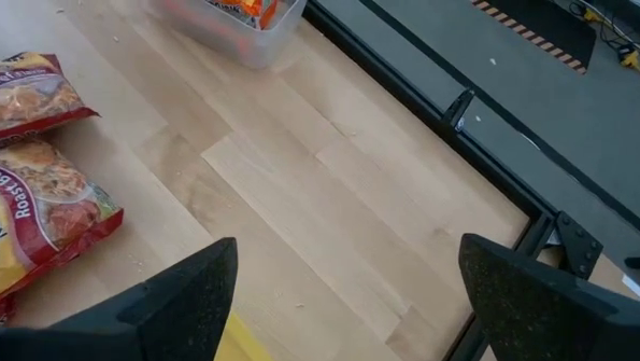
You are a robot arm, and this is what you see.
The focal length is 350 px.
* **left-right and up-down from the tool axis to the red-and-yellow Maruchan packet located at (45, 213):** 0.224 metres left / 0.056 metres down.
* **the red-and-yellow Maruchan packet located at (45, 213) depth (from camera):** 0.273 metres.
